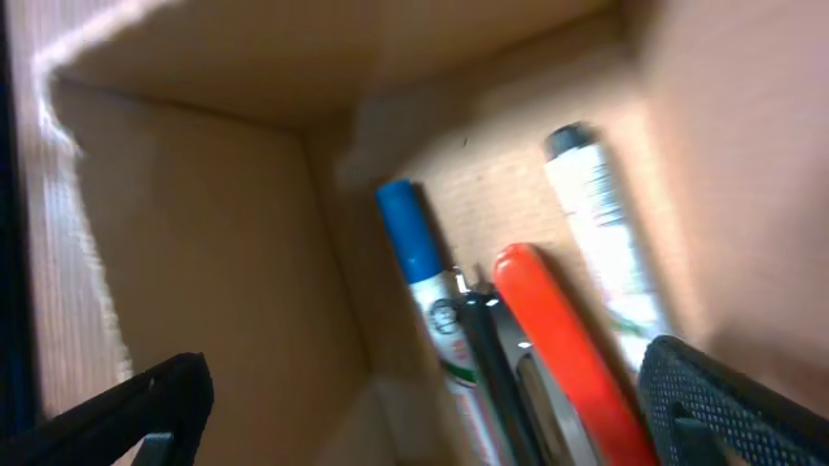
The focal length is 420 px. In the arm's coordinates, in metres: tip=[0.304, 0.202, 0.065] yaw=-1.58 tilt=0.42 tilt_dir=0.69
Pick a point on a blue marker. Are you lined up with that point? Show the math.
Blue marker: at (413, 253)
Spot straight below the gripper: (460, 304)
Gap right in the picture ≈ -0.017 m
Gap up in the picture ≈ 0.020 m
Picture right, in the arm's axes = (cos(yaw), sin(yaw)) = (cos(-1.58), sin(-1.58)) = (-0.009, -1.000)
Picture up, in the arm's axes = (-sin(yaw), cos(yaw)) = (1.000, -0.009)
Move = gap right · picture right + gap up · picture up = -0.017 · (-0.009, -1.000) + 0.020 · (1.000, -0.009) = (0.020, 0.017) m
New position = tip + move = (0.304, 0.202) + (0.020, 0.017) = (0.324, 0.219) m
Length of the move = √(0.020² + 0.017²) = 0.026 m
Lined up (within 0.02 m)? 0.026 ≥ 0.02, so no
